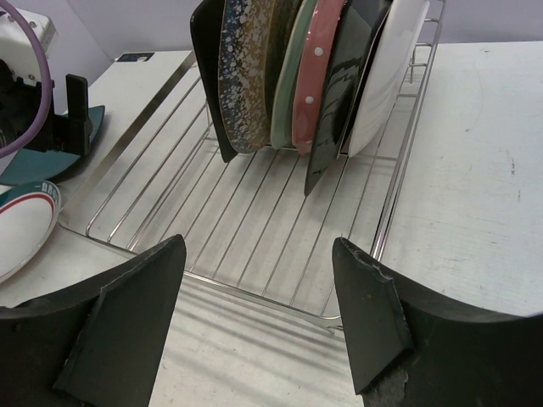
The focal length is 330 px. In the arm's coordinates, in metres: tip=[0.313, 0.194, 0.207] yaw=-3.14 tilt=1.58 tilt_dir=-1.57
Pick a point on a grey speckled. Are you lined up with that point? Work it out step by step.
Grey speckled: pixel (248, 17)
Going straight down, the gripper lands at: (327, 359)
Gap right in the picture ≈ -0.004 m
Gap up in the picture ≈ 0.175 m
Picture right, in the arm's axes = (cos(yaw), sin(yaw)) = (cos(-3.14), sin(-3.14)) = (-1.000, -0.002)
Picture up, in the arm's axes = (-sin(yaw), cos(yaw)) = (0.002, -1.000)
Move = gap right × picture right + gap up × picture up = -0.004 × (-1.000, -0.002) + 0.175 × (0.002, -1.000) = (0.004, -0.175) m
Goal = tip + move = (0.313, 0.194) + (0.004, -0.175) = (0.317, 0.019) m
Distance to move = √(0.004² + (-0.175)²) = 0.175 m
Lined up (within 0.02 m)? 0.175 ≥ 0.02, so no
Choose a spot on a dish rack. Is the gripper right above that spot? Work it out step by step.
Dish rack: pixel (259, 239)
Going straight down, the gripper lands at: (327, 359)
Gap right in the picture ≈ -0.064 m
Gap up in the picture ≈ 0.132 m
Picture right, in the arm's axes = (cos(yaw), sin(yaw)) = (cos(-3.14), sin(-3.14)) = (-1.000, -0.002)
Picture up, in the arm's axes = (-sin(yaw), cos(yaw)) = (0.002, -1.000)
Move = gap right × picture right + gap up × picture up = -0.064 × (-1.000, -0.002) + 0.132 × (0.002, -1.000) = (0.064, -0.132) m
Goal = tip + move = (0.313, 0.194) + (0.064, -0.132) = (0.377, 0.062) m
Distance to move = √(0.064² + (-0.132)²) = 0.147 m
Lined up (within 0.02 m)? 0.147 ≥ 0.02, so no
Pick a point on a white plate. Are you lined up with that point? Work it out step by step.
White plate: pixel (404, 23)
Going straight down, the gripper lands at: (327, 359)
Gap right in the picture ≈ 0.105 m
Gap up in the picture ≈ 0.179 m
Picture right, in the arm's axes = (cos(yaw), sin(yaw)) = (cos(-3.14), sin(-3.14)) = (-1.000, -0.002)
Picture up, in the arm's axes = (-sin(yaw), cos(yaw)) = (0.002, -1.000)
Move = gap right × picture right + gap up × picture up = 0.105 × (-1.000, -0.002) + 0.179 × (0.002, -1.000) = (-0.105, -0.179) m
Goal = tip + move = (0.313, 0.194) + (-0.105, -0.179) = (0.208, 0.015) m
Distance to move = √((-0.105)² + (-0.179)²) = 0.208 m
Lined up (within 0.02 m)? 0.208 ≥ 0.02, so no
